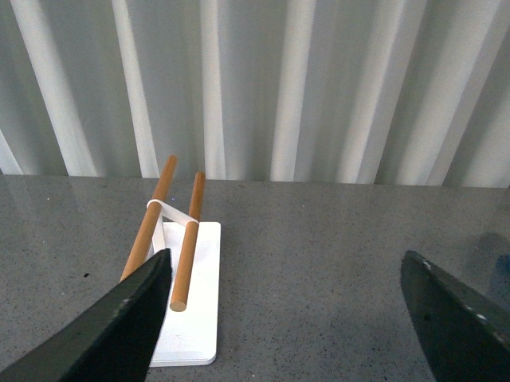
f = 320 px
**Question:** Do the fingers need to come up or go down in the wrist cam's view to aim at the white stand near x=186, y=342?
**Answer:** down

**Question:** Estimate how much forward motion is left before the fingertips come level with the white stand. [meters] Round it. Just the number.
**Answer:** 0.15

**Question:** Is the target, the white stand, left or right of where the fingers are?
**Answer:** left

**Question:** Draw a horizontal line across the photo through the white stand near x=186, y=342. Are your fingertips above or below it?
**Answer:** above

